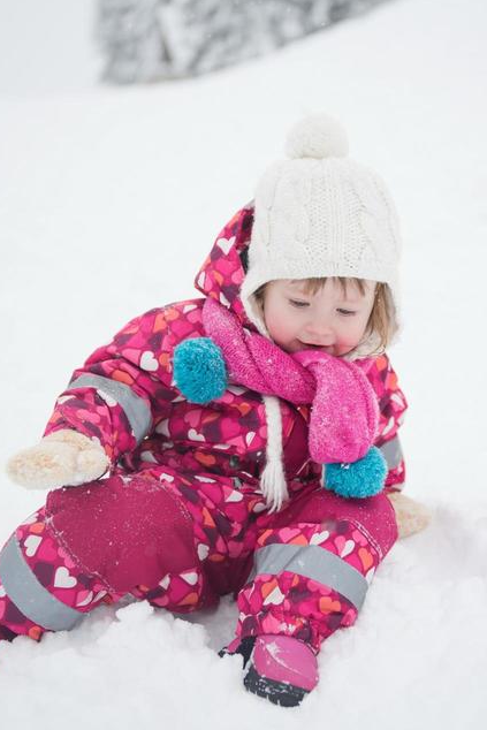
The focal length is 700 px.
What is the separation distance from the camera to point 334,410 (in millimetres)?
1938

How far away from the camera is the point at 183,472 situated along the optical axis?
7.05 feet

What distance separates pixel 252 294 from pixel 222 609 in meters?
0.95

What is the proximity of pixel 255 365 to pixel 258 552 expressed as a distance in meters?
0.53

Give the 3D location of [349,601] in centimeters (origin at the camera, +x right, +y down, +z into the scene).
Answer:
(27, 61, 181)

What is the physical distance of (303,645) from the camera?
1704 mm

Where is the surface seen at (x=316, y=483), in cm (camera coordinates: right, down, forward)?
(23, 38, 224)

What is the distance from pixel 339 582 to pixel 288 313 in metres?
0.75

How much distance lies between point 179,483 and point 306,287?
678mm

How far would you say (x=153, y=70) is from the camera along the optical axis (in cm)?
2447

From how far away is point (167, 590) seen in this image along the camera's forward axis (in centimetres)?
195

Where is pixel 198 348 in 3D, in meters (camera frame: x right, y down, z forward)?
(-0.13, -0.05, 2.01)

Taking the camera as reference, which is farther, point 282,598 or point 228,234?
point 228,234

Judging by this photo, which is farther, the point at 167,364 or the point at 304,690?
the point at 167,364

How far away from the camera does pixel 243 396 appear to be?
2128 millimetres

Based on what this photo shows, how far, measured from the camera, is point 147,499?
1934 mm

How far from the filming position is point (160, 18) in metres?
22.4

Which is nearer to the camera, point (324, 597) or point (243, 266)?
point (324, 597)

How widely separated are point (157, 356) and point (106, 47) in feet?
88.9

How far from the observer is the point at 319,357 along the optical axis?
2041 millimetres

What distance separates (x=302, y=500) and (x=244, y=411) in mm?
326
